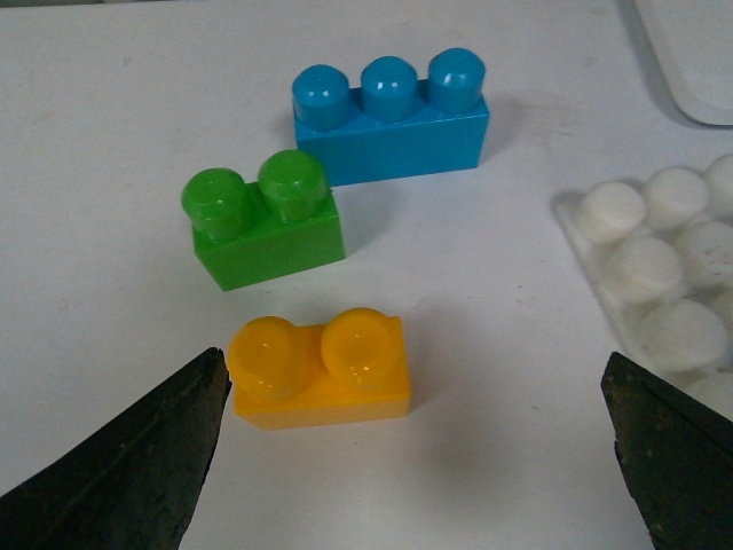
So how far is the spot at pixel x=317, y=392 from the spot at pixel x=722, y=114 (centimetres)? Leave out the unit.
27.3

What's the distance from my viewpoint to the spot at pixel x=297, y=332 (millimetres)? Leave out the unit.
154

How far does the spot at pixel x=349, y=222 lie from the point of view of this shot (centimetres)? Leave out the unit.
24.1

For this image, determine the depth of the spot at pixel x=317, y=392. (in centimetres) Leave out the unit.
15.7

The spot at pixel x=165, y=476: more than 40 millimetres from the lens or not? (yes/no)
yes

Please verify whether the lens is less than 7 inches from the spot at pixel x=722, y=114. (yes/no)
no

